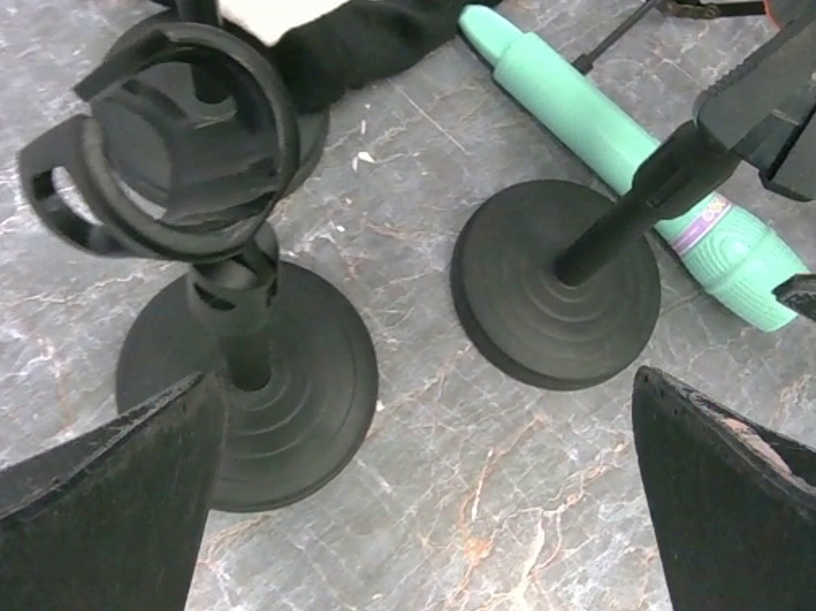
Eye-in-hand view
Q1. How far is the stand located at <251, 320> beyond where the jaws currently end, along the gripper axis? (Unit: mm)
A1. I'd say 31 millimeters.

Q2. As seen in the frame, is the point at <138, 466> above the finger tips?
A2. Nope.

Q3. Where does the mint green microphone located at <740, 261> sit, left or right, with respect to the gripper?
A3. Right, that's it.

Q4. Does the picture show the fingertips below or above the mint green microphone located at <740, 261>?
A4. In the picture, the fingertips are below the mint green microphone located at <740, 261>.

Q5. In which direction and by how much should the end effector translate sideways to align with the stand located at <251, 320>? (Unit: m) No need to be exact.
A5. 0.05 meters left or so.

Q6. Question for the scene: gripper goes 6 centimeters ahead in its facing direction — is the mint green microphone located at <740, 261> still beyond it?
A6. Yep

